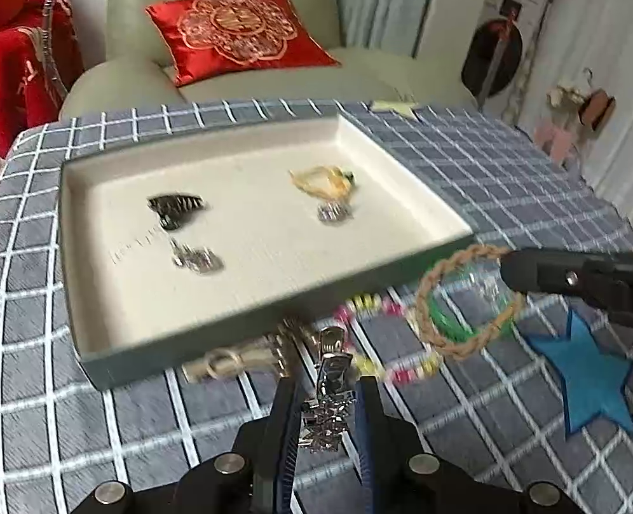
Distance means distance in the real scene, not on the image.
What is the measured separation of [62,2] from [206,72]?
83.3 centimetres

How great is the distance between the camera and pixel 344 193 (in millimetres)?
341

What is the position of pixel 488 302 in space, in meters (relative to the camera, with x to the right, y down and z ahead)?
(0.133, 0.033, 0.282)

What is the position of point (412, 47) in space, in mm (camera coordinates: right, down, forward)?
(328, -739, 1208)

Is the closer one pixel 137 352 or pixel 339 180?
pixel 137 352

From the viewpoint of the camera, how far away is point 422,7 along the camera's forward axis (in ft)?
3.62

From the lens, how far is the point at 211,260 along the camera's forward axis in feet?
0.85

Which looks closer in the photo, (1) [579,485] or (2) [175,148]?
(1) [579,485]

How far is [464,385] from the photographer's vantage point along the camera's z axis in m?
0.22

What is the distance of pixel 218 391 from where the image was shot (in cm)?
20.0

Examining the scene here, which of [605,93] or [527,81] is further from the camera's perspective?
[527,81]

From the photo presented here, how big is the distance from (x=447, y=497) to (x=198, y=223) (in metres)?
0.27

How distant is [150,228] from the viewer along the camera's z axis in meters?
0.28

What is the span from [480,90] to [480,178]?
145.6 cm

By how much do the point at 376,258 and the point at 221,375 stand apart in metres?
0.15

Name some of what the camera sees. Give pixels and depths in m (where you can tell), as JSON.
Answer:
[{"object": "checked tablecloth", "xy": [70, 426], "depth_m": 0.166}, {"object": "silver hair clip", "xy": [332, 385], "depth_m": 0.126}, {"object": "beaded strand", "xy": [409, 373]}, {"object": "tray", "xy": [261, 328], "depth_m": 0.219}]

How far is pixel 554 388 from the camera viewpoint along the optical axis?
0.755 feet

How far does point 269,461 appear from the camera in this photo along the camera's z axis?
0.07 m
